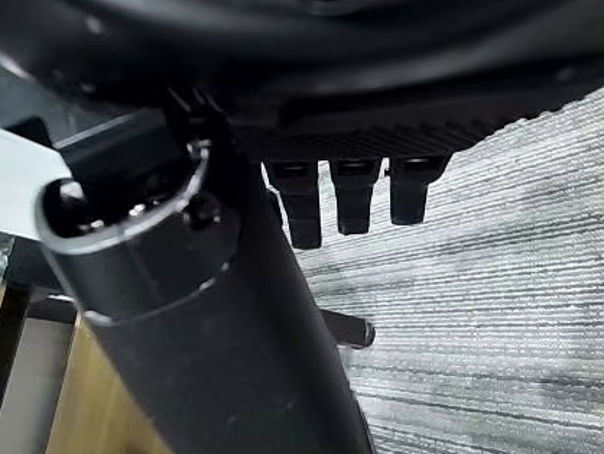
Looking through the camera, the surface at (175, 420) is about 70 millimeters away.
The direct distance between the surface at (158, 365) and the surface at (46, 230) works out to 25 millimeters.
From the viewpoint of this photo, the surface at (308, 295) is 79 millimeters away.
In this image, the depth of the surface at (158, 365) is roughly 65 millimeters.
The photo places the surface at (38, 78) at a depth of 54 millimeters.
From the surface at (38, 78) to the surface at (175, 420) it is 53 millimeters.
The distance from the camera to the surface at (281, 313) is 71 millimeters.
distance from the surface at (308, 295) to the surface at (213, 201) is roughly 28 millimeters
